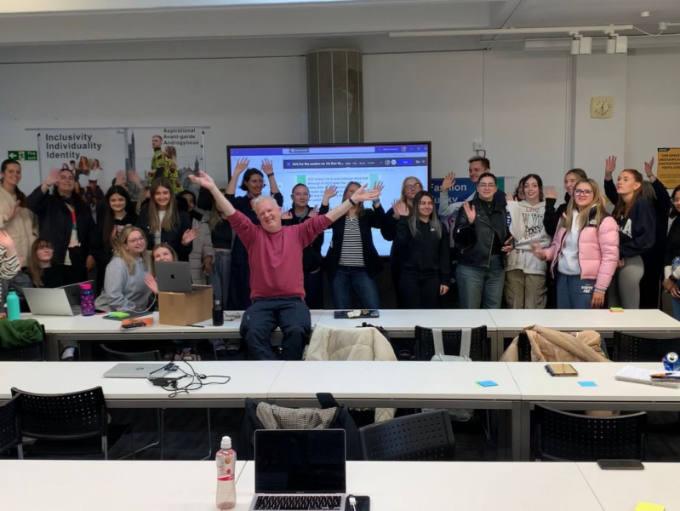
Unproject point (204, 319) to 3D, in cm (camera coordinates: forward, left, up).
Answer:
(495, 101, -48)

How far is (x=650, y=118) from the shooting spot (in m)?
7.55

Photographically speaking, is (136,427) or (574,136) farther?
(574,136)

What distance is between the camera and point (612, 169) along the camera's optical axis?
6820mm

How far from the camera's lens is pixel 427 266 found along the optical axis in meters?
5.77

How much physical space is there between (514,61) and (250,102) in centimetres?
310

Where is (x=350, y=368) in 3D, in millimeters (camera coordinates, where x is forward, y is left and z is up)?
(3629, -56, -619)

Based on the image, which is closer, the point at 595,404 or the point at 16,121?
the point at 595,404

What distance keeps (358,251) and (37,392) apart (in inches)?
127

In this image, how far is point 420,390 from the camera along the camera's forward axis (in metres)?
3.22

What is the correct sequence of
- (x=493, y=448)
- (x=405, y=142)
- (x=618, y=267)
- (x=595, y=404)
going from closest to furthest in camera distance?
(x=595, y=404) < (x=493, y=448) < (x=618, y=267) < (x=405, y=142)

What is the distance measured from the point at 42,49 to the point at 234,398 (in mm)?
6378

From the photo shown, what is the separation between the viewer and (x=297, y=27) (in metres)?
6.81

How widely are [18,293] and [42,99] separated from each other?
336 cm

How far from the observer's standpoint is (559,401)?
123 inches

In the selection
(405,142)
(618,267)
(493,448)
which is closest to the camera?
(493,448)

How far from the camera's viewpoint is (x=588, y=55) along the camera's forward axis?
7.41 metres

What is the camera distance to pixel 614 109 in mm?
7461

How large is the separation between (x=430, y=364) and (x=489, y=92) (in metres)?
4.85

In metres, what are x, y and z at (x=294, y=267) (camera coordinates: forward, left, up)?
(4.81, 0.33, -0.09)

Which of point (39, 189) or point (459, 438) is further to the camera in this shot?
point (39, 189)

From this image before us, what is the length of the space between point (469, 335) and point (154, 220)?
3175 mm

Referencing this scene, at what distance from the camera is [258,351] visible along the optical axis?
4461 mm
